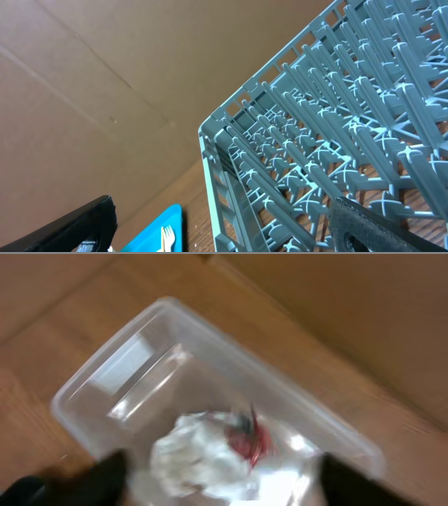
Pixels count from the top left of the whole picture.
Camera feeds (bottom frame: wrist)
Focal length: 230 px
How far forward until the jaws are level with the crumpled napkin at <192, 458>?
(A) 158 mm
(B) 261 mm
A

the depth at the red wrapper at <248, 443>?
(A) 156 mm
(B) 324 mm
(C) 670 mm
B

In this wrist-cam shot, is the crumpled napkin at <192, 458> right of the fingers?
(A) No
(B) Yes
A

